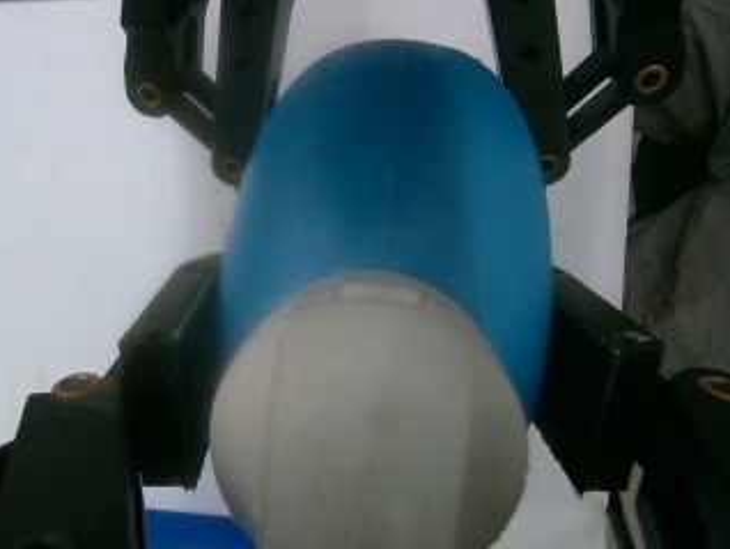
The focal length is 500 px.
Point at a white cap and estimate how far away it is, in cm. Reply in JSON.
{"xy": [368, 421], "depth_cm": 3.7}
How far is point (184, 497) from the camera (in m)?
0.37
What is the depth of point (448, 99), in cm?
6.3
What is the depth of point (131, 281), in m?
0.35
